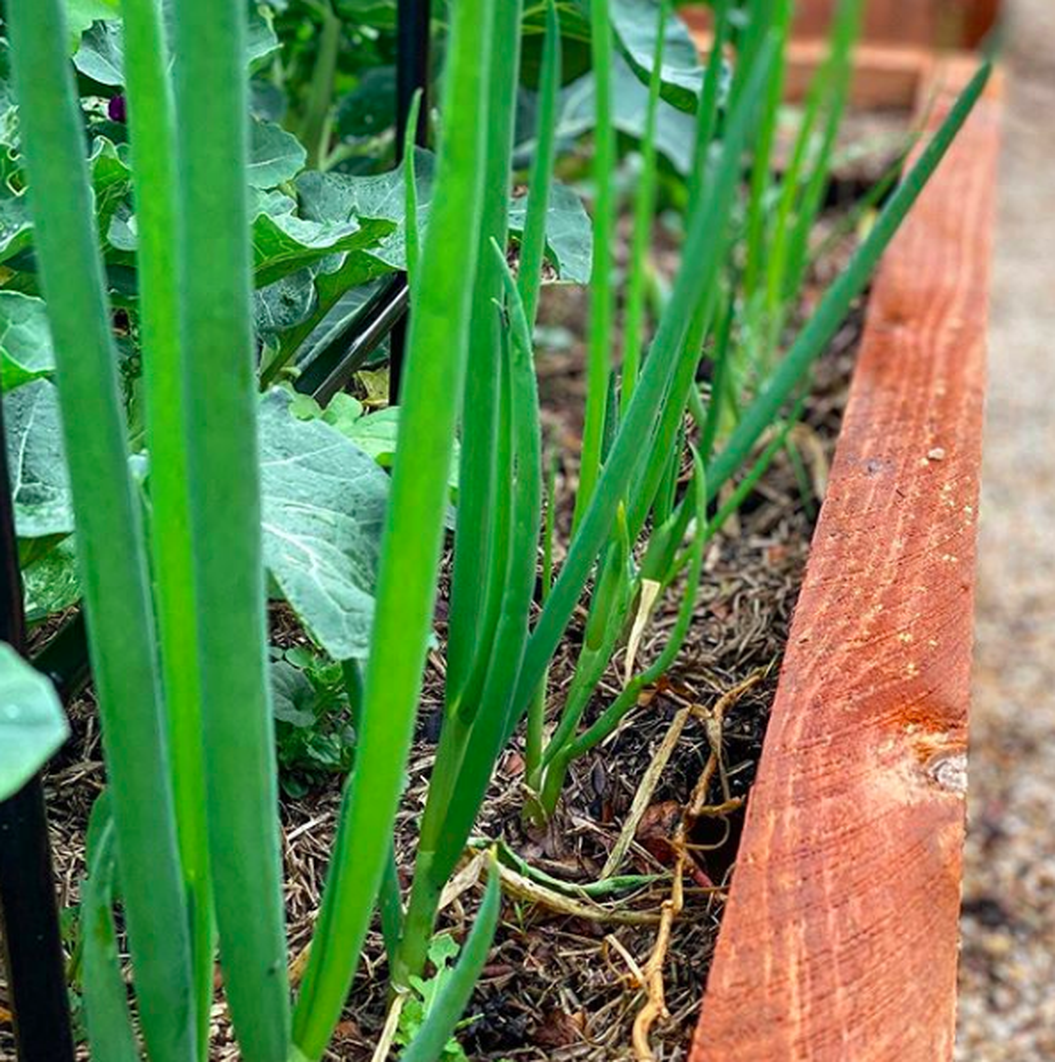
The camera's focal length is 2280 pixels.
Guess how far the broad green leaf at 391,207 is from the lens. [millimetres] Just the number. 836
